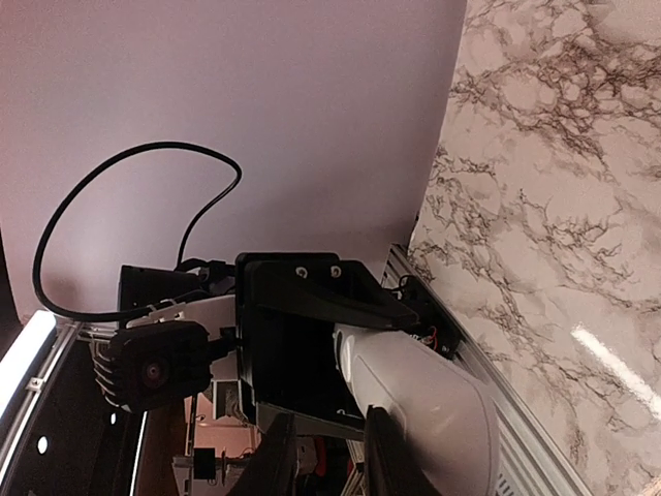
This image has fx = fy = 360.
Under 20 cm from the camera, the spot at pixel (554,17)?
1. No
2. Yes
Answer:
1
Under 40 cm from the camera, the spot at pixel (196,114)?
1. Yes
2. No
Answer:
2
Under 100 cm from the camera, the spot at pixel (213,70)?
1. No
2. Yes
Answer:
2
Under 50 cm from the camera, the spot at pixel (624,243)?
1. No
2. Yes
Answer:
2
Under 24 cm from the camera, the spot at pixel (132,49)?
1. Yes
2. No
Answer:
2
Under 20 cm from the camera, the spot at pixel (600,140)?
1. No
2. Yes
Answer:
1
